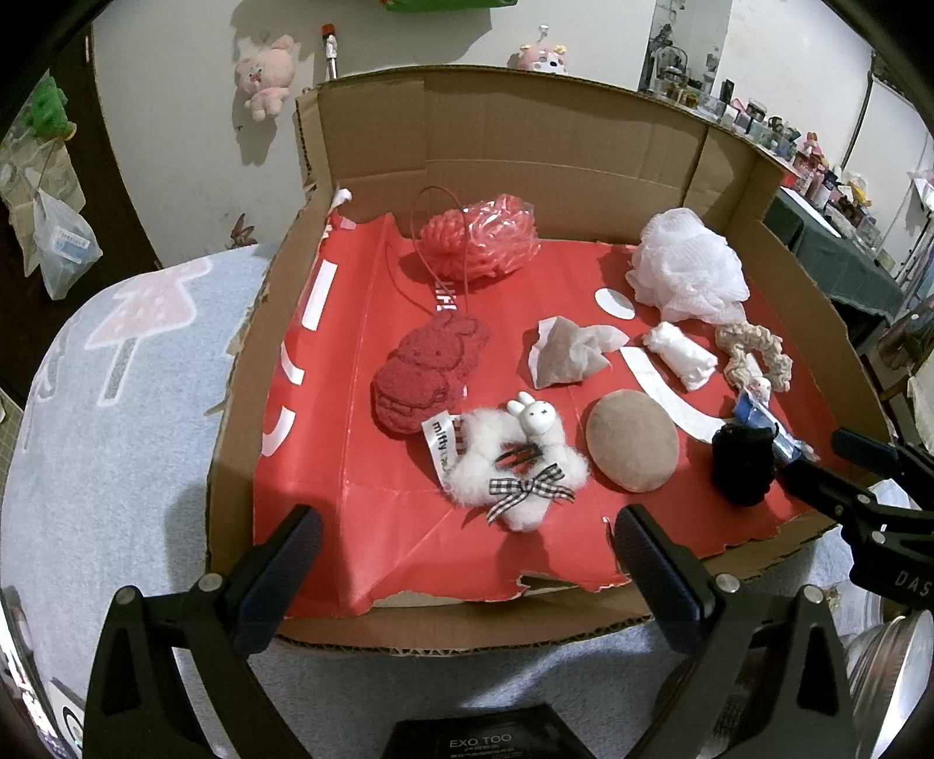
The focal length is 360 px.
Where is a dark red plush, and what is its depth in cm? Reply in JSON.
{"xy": [428, 374], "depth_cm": 15.7}
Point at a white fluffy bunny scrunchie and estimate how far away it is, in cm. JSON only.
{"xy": [514, 467], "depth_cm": 15.2}
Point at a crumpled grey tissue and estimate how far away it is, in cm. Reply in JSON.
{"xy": [564, 354], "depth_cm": 17.3}
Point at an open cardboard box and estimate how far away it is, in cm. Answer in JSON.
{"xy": [373, 146], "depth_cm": 18.8}
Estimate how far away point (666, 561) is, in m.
0.073
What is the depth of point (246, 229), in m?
0.968
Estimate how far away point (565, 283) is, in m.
0.236
